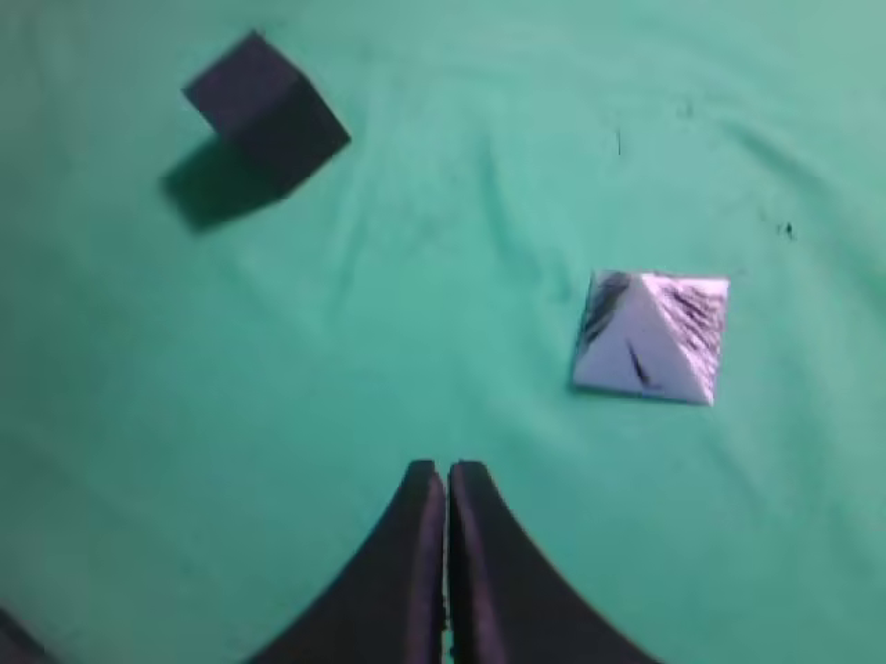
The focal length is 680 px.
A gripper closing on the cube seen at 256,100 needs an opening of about 5.2cm.
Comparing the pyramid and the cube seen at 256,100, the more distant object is the cube.
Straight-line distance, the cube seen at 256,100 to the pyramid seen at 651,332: 23.5cm.
